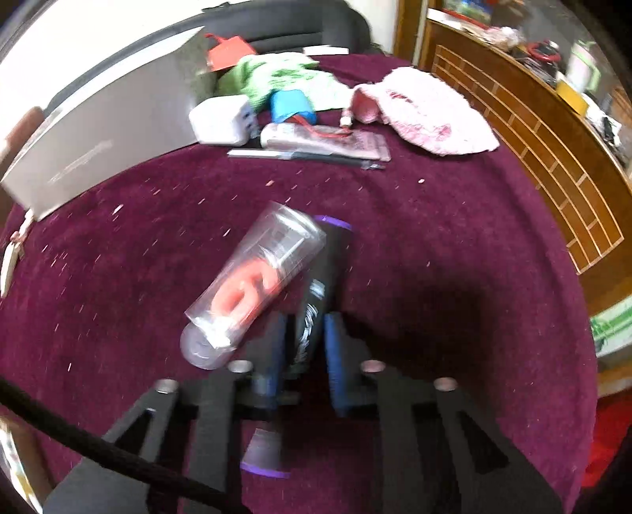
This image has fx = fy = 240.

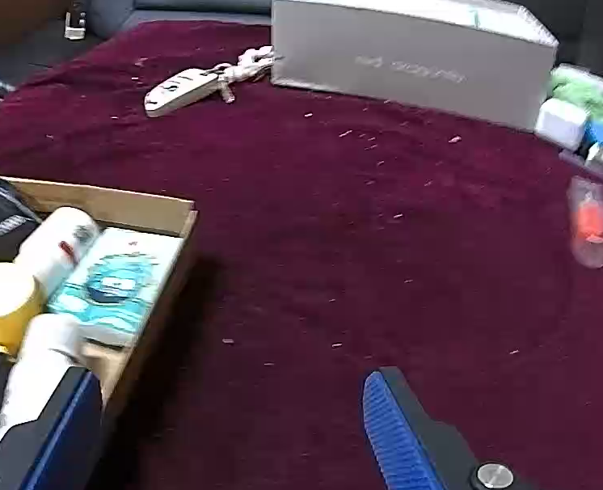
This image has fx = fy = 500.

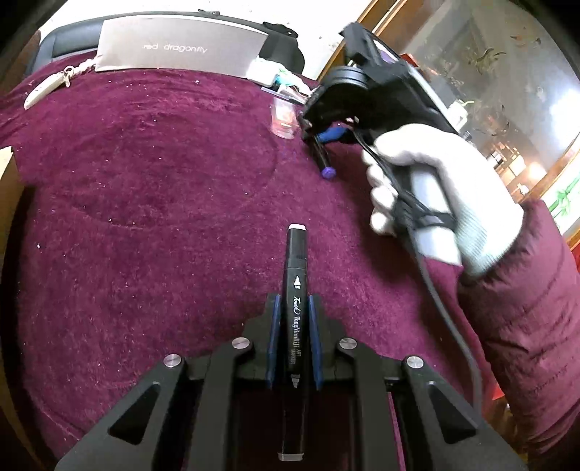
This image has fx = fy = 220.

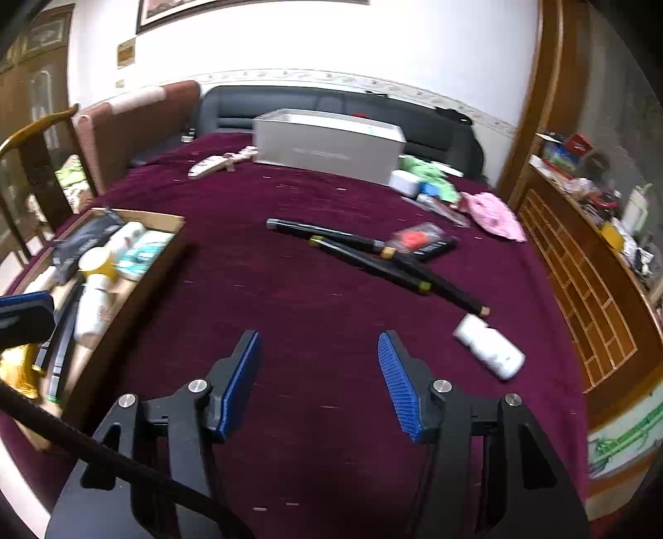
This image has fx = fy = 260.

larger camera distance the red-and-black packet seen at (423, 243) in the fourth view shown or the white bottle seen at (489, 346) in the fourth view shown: The red-and-black packet.
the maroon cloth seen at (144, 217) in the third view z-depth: 0.12 metres.
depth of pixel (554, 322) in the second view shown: 0.28 metres.
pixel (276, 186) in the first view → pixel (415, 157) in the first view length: 0.12 metres.
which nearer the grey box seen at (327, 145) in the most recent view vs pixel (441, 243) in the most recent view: Pixel (441, 243) in the most recent view.
